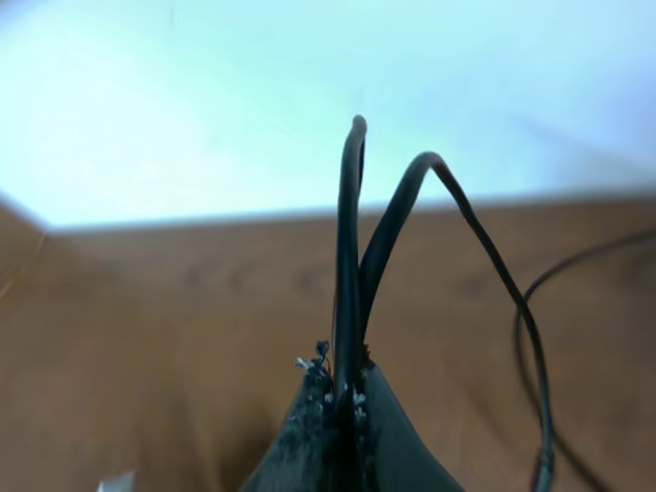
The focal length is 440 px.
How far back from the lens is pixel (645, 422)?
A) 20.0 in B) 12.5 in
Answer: B
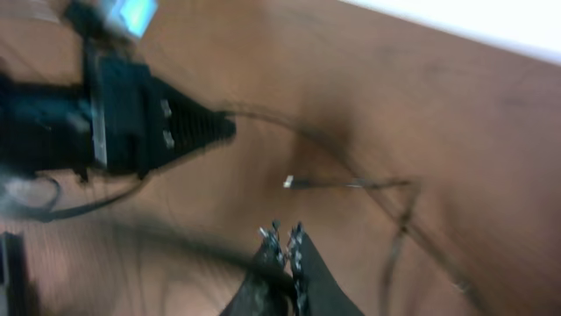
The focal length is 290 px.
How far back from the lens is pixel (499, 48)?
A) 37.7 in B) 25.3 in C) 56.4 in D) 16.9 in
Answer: D
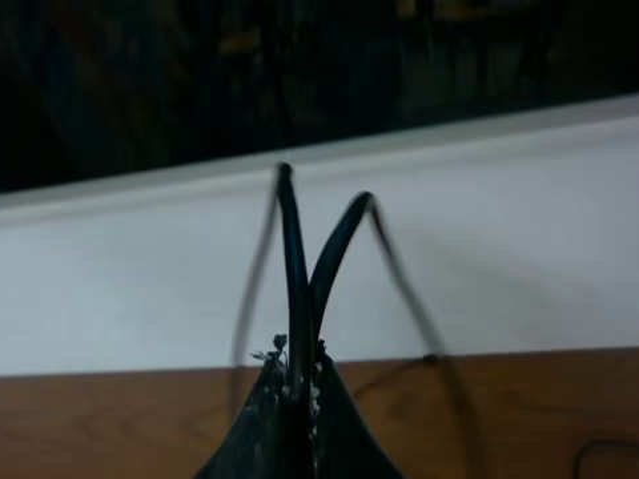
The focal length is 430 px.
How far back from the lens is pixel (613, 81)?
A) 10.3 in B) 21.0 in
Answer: B
